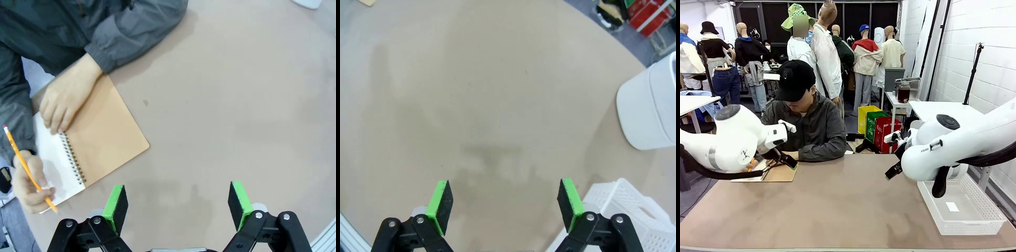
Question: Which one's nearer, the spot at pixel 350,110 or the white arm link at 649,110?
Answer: the white arm link at 649,110

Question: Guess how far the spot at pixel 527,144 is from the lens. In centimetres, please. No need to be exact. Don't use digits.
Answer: twenty-seven centimetres

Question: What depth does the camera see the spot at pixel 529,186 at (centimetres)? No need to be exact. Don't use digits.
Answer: twenty-six centimetres

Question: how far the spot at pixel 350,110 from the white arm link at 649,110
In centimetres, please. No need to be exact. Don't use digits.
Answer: forty-seven centimetres

